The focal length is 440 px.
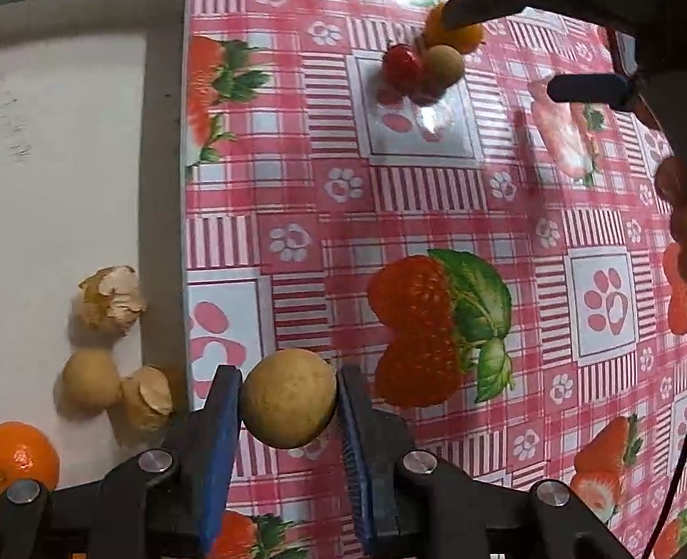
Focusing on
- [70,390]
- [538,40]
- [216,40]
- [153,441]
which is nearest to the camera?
[70,390]

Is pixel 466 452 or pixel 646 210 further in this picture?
pixel 646 210

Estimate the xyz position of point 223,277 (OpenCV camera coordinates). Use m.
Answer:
(-0.055, -0.001, 0.196)

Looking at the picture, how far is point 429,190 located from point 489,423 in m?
0.13

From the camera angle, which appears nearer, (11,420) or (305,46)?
(11,420)

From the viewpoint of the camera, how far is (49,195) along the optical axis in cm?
17.2

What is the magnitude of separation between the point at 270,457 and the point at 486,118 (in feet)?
0.74

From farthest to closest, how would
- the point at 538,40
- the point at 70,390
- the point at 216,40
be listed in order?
the point at 538,40 > the point at 216,40 > the point at 70,390

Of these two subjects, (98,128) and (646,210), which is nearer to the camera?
(98,128)

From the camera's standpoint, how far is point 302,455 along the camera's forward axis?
7.73 inches

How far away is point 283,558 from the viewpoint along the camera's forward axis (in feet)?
0.62

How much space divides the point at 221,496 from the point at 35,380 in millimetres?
143

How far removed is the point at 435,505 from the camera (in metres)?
0.07

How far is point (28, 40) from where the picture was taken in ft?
0.56

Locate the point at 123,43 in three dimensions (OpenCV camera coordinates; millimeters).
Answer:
(-114, -126, 189)

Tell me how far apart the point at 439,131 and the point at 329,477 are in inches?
7.57

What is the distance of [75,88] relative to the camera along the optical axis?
0.18 m

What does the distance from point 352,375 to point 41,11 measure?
23.8cm

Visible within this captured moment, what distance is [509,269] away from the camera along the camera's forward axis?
239 millimetres

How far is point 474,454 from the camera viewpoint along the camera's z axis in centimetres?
22.1

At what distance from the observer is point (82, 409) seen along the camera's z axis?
0.17m

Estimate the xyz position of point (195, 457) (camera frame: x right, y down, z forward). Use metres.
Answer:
(-0.029, 0.036, 0.080)

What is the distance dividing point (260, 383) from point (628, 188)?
0.31 metres
